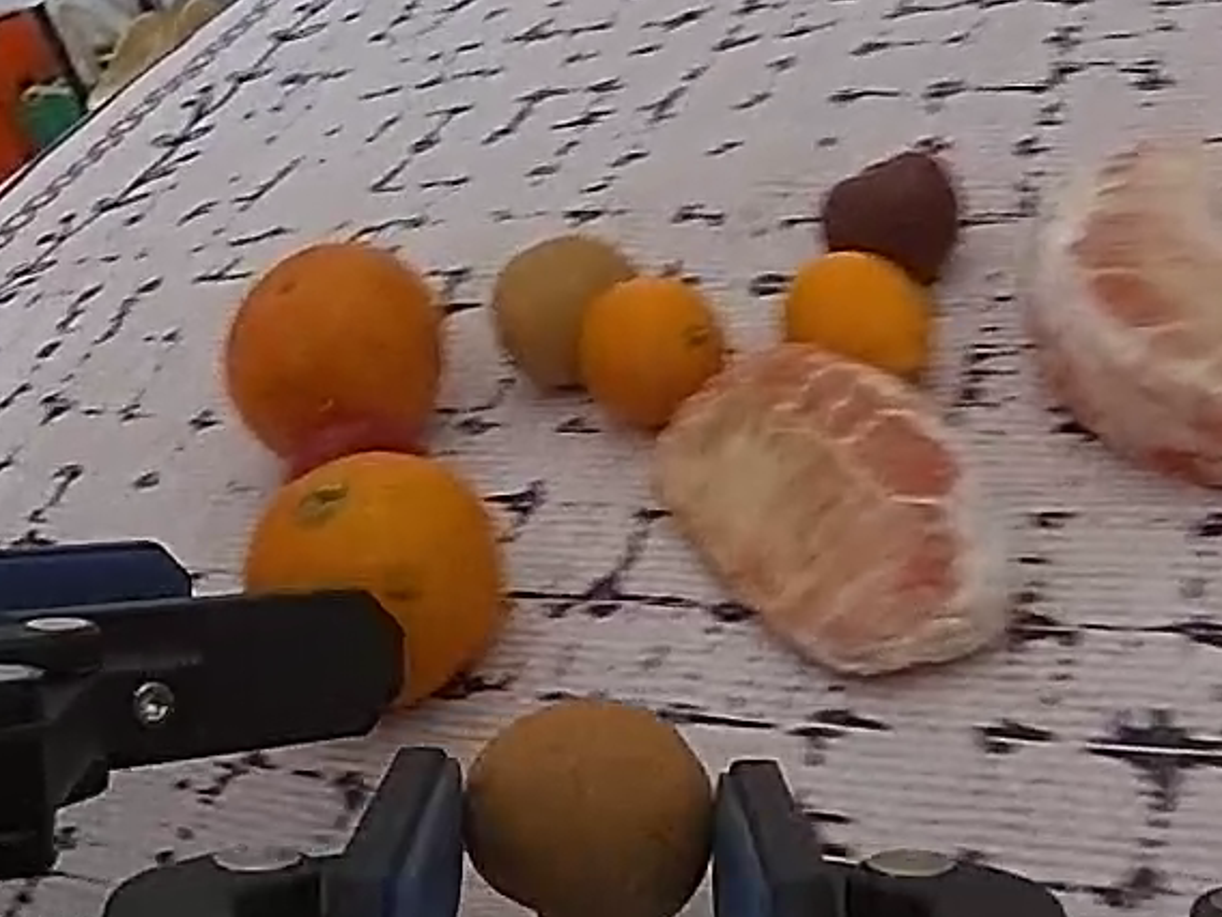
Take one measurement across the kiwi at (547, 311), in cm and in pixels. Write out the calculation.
True size ≈ 2.5 cm
Endpoints: (519, 366), (586, 238)
Apparent size = √((586 − 519)² + (366 − 238)²) = 144 px
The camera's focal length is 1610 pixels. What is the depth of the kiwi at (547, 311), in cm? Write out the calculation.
Depth = focal length × true size / apparent size = 1610 × 2.5 / 144 = 28.0 cm
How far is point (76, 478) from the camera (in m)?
0.32
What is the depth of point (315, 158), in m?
0.41
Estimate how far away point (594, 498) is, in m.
0.26
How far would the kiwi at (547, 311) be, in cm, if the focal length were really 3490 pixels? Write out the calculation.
Depth = focal length × true size / apparent size = 3490 × 2.5 / 144 = 60.6 cm
